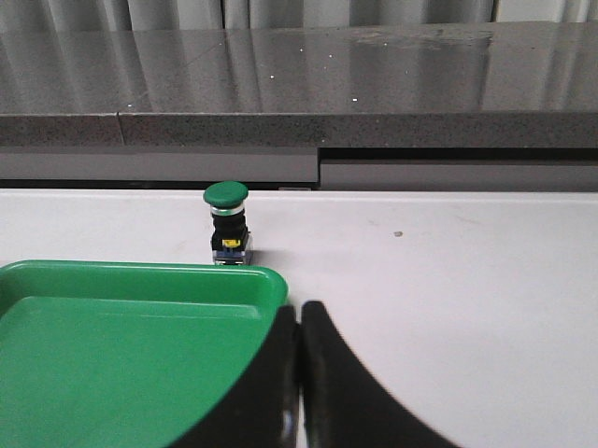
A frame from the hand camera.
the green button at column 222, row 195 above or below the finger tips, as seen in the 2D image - Above.
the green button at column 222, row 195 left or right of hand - Left.
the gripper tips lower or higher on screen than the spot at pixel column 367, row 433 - Higher.
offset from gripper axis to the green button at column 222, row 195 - 0.07 meters left, then 0.05 meters down.
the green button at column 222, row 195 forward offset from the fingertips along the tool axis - 0.27 meters.
